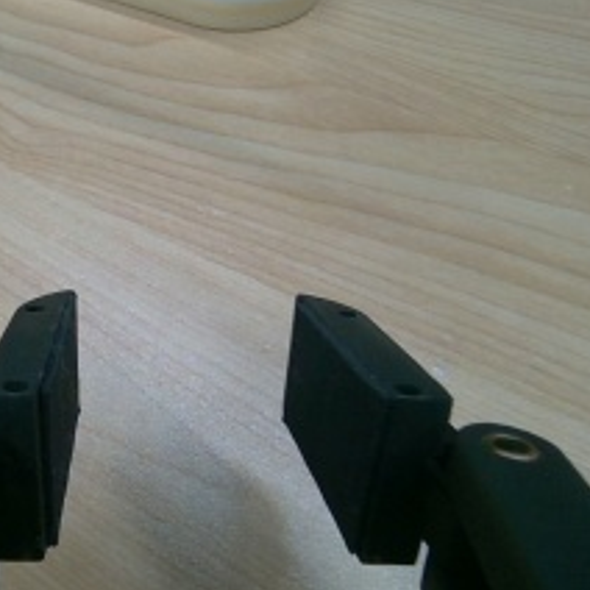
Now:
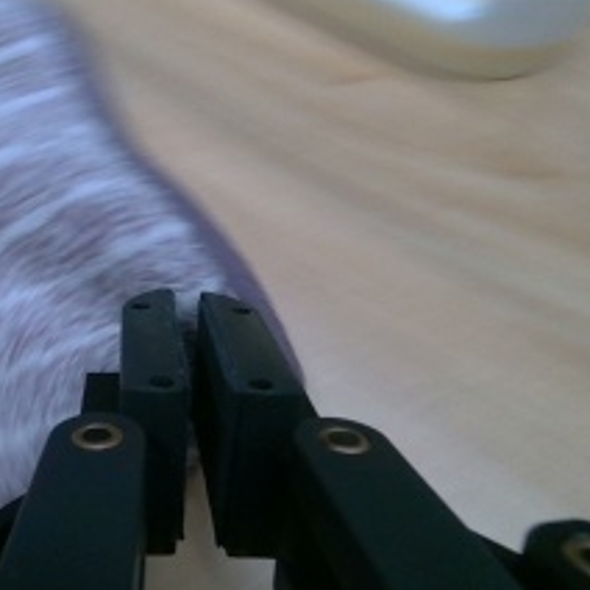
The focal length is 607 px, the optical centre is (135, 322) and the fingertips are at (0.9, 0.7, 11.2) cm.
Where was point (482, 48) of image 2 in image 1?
[238, 4]
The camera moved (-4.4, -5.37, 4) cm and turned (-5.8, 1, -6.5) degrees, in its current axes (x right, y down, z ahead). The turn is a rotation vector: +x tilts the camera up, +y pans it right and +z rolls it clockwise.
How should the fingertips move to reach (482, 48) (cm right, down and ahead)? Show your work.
Match in image 1: (238, 4)
Lens distortion: small
With the camera's turn undone = (238, 4) rotated by (5.8, -1, 6.5) degrees = (274, -63)
Parallax in x = 274 - 482 = -208 px
Pixels from centre = 274 - 135 = 139 px
Depth = (focal length * move right - pixels from centre * move ahead) / parallax = (607 * (-4.4) - 139 * 4) / (-208) = (-2670.8 - 556) / (-208) = -3226.8 / (-208) = 15.5 cm
Right of the camera ~ 9.0 cm
Down from the camera ~ -7.1 cm
From the fingertips = (right, down, depth) - fingertips = (9.0, -7.1, 15.5) - (0.9, 0.7, 11.2) = (8.1, -7.8, 4.3) cm
Would closing now pinch that exact spot? no
